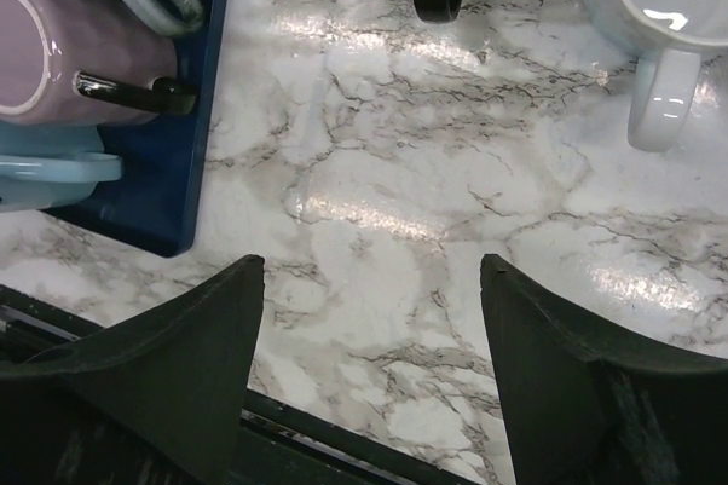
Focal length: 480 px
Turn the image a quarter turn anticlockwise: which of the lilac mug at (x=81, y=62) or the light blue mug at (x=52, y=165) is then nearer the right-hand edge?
The light blue mug
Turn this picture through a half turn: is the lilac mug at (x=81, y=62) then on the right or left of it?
Right
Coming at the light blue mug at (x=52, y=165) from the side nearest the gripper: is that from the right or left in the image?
Right
